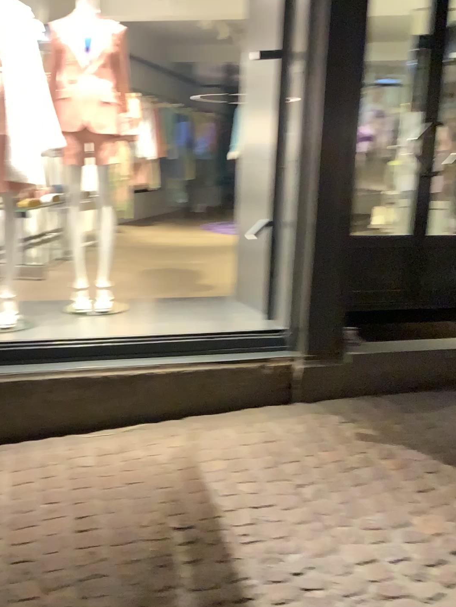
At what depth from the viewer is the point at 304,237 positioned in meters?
3.57

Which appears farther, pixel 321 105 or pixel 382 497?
pixel 321 105

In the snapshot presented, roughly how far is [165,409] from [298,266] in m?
1.00

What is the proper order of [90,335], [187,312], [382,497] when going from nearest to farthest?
[382,497]
[90,335]
[187,312]

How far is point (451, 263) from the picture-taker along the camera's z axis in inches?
183

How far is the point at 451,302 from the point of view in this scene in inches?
183

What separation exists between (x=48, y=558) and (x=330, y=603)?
92 cm

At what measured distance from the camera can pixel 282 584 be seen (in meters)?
2.11

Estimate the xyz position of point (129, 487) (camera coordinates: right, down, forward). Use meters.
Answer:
(-0.39, 0.73, 2.73)

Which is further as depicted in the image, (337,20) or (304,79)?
(304,79)

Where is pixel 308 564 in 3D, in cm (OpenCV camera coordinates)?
(26, 84, 221)

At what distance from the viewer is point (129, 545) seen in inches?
91.6

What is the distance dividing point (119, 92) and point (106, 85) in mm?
83

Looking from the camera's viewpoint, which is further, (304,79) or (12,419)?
(304,79)

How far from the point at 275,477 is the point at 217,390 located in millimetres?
757

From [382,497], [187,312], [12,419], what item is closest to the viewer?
[382,497]

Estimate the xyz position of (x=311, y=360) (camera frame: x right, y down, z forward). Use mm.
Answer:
(436, 301, 3614)

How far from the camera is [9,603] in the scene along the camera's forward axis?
205 centimetres

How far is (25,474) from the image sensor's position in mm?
2828

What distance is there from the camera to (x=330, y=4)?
10.9 feet

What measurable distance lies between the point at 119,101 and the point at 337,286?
1.53 m

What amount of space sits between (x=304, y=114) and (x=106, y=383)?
1.68 metres

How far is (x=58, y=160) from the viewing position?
12.1 ft
